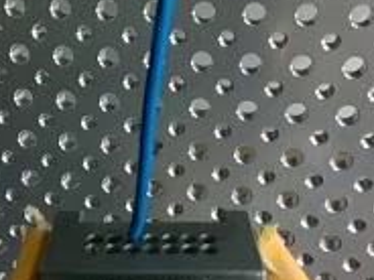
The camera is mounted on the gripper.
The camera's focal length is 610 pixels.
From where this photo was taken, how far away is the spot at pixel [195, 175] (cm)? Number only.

27.4

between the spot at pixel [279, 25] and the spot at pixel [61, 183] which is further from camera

spot at pixel [61, 183]

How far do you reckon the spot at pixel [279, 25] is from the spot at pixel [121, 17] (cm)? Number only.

6.4

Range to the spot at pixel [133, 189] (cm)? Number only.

28.1

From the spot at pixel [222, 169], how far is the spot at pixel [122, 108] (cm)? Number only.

5.3

